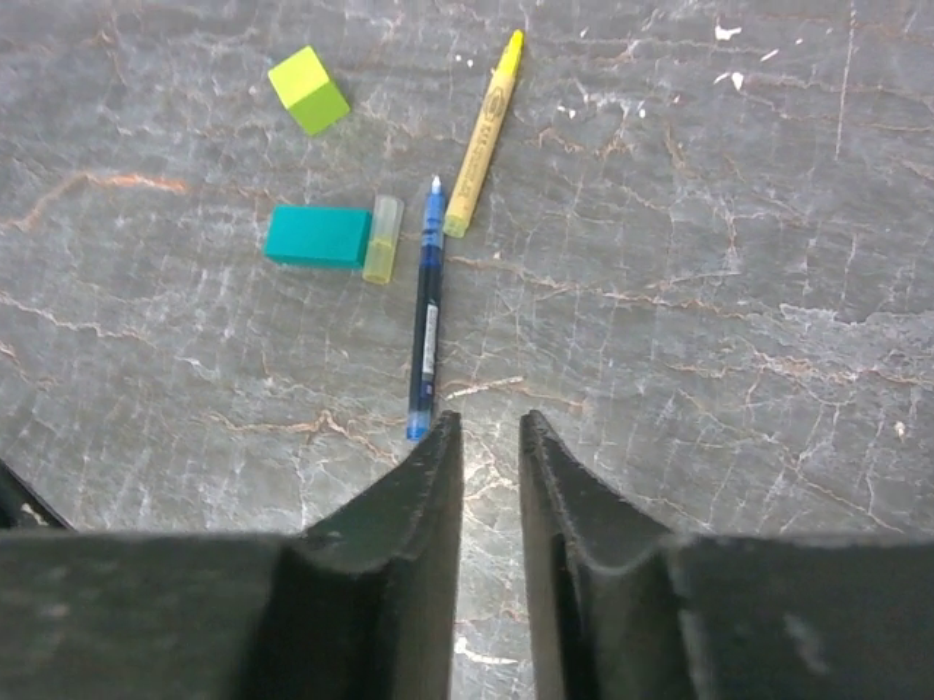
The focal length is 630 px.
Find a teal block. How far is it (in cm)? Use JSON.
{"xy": [317, 236], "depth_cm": 28.8}
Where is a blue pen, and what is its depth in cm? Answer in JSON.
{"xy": [434, 215], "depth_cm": 28.1}
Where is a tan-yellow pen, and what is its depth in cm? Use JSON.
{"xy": [467, 185], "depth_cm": 27.9}
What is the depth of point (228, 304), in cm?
30.5
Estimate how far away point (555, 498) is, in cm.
9.1
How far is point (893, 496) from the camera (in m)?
0.22
